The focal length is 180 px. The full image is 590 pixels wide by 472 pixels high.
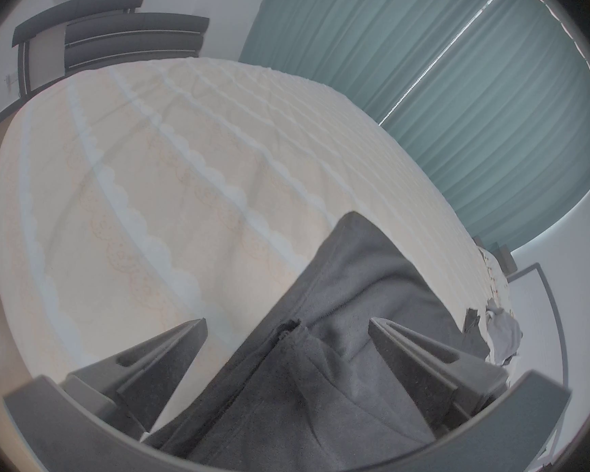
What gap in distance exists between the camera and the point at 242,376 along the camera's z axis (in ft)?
0.28

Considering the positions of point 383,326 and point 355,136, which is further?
point 355,136

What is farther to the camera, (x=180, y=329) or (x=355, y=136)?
(x=355, y=136)

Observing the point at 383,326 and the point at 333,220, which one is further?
the point at 333,220

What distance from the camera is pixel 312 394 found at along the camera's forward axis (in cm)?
9.3

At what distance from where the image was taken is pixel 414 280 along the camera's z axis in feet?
0.70

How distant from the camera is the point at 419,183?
23.27 inches

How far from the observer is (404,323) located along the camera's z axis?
16.7cm

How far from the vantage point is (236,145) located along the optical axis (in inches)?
7.20

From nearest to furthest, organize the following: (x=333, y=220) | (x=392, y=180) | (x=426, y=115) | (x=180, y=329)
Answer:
(x=180, y=329) → (x=333, y=220) → (x=392, y=180) → (x=426, y=115)

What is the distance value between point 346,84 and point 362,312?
1.68 meters

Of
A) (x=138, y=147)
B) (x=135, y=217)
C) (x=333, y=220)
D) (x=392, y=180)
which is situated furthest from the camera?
(x=392, y=180)

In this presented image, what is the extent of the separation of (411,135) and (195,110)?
4.998 feet

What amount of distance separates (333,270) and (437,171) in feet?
5.20

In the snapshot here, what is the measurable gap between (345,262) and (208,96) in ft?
1.01

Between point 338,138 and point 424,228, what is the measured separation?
0.29 m

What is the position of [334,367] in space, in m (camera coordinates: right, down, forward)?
(0.029, 0.096, 0.109)

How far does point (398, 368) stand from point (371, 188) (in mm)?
294

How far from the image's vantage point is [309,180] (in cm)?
21.4

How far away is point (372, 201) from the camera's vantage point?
27.5 centimetres

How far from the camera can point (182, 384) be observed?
7.0 centimetres

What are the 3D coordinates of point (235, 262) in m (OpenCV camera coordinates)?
(-0.042, 0.019, 0.121)

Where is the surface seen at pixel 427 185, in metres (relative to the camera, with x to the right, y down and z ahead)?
(0.643, -0.245, 0.722)
